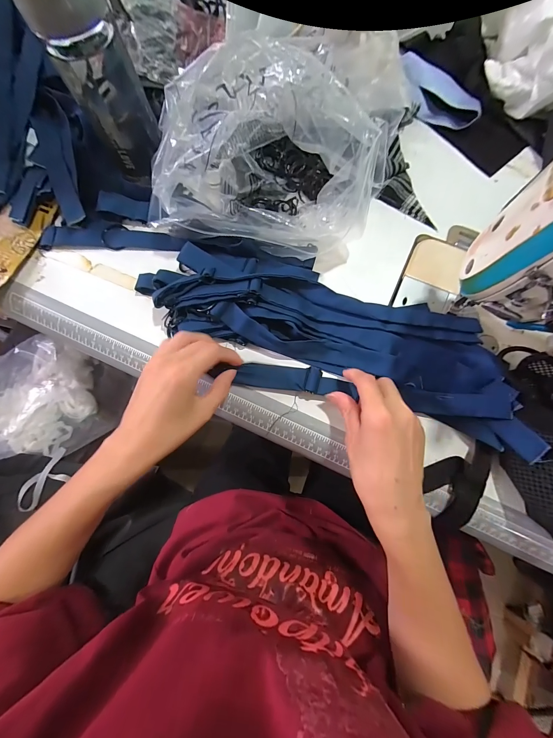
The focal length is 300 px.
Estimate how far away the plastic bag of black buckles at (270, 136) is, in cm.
30.7
